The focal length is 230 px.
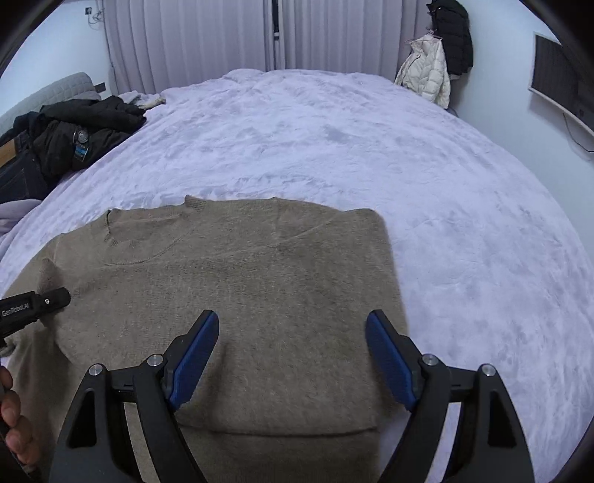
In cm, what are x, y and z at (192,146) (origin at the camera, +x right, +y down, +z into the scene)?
(-17.4, -18.9, 34.2)

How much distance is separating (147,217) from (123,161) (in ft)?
0.83

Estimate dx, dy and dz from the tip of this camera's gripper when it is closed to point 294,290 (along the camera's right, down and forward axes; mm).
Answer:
(1, -12, 27)

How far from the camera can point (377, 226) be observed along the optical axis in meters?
0.18

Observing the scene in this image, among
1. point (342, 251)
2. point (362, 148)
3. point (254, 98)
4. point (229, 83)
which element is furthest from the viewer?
point (229, 83)

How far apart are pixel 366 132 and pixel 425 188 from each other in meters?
0.16

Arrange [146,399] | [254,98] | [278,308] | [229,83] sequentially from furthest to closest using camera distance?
[229,83], [254,98], [278,308], [146,399]

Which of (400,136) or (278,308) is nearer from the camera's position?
(278,308)

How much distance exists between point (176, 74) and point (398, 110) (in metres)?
1.68

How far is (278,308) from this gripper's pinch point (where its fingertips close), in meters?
0.02

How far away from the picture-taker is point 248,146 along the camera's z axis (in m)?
0.32

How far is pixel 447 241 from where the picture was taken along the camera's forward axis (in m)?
0.19

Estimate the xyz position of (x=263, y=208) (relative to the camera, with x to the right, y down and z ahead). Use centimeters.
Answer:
(-2.6, -4.3, 21.3)

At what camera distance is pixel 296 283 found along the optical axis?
0.16m

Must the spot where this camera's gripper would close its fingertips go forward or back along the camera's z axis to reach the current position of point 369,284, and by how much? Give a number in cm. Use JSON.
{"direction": "forward", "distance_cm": 2.1}

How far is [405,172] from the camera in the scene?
26.1 cm

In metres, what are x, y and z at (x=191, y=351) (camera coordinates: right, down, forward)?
(-0.041, 0.040, 0.081)

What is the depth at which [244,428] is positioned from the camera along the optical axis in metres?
0.10

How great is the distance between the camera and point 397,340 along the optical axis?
85 mm

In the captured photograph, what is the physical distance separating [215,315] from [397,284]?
0.394ft

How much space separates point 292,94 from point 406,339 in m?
0.68

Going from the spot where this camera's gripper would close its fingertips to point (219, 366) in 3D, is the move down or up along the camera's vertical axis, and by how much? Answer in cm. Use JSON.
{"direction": "down", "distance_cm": 3.4}

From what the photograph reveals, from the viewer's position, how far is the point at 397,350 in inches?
3.11

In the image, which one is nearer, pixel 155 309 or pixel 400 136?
pixel 155 309

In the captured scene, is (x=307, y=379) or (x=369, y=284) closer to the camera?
(x=307, y=379)

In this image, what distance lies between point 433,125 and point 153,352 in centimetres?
64.2

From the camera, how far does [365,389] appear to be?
0.359ft
